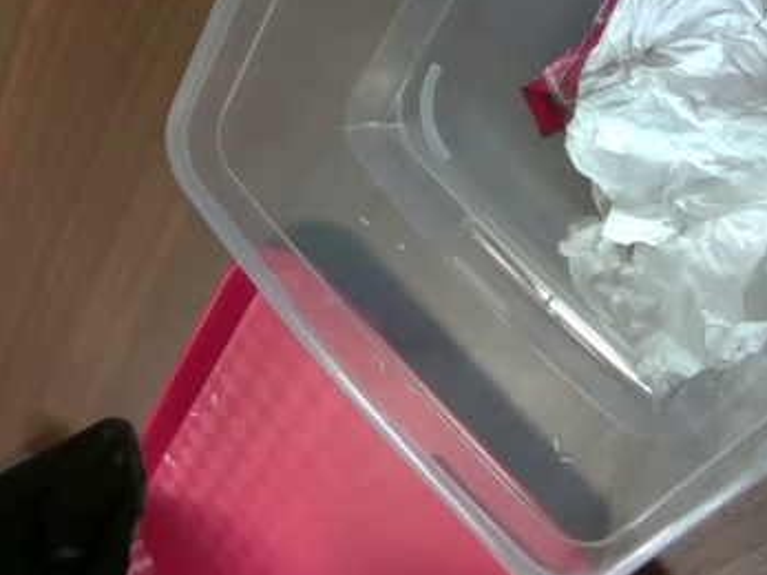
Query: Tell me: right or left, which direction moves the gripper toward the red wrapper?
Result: right
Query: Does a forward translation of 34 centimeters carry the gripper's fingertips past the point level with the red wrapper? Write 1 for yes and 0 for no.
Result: 1
